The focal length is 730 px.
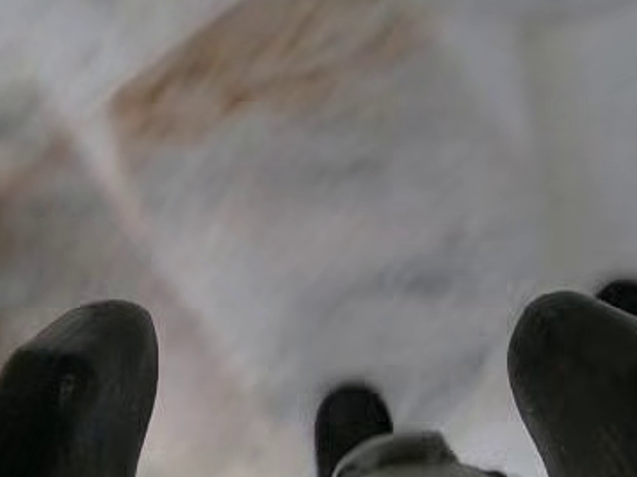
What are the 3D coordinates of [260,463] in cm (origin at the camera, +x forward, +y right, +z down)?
(64.2, -5.2, 20.5)

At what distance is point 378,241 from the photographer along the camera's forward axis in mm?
655

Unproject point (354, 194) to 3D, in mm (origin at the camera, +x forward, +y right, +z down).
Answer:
(657, 33, -38)

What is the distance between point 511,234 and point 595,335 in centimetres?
58.5

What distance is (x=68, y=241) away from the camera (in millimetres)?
651

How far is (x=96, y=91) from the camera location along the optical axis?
66.1cm

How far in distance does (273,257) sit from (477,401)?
225mm

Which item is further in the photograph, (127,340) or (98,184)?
(98,184)

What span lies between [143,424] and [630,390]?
62 mm

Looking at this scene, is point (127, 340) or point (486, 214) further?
point (486, 214)

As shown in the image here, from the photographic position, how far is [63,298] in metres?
0.647

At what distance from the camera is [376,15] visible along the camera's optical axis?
0.669 metres

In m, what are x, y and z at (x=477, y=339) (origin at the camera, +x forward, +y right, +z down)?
(0.651, 0.143, 0.092)

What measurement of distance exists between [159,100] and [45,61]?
0.112 meters

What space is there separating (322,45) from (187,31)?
0.407ft

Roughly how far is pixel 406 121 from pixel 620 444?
603 millimetres

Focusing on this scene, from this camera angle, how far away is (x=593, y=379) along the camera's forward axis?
0.272 feet

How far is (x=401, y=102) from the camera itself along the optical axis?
26.13 inches

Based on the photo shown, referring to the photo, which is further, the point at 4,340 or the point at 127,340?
the point at 4,340

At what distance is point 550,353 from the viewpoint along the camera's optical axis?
0.095 metres

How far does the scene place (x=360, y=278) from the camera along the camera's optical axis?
653mm
